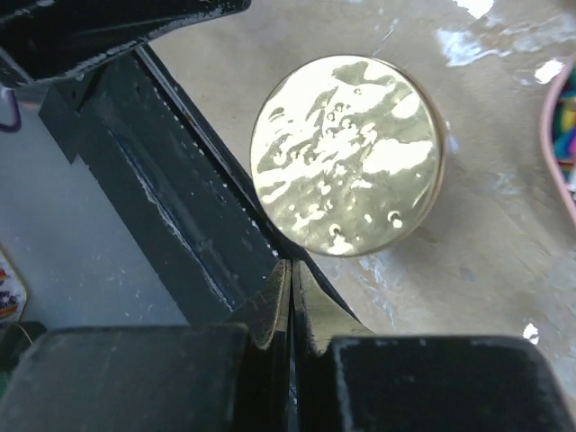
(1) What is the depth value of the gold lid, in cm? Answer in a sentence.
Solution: The depth of the gold lid is 14.0 centimetres.
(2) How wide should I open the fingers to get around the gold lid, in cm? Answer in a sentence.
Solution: The gold lid is approximately 7.9 centimetres in width.
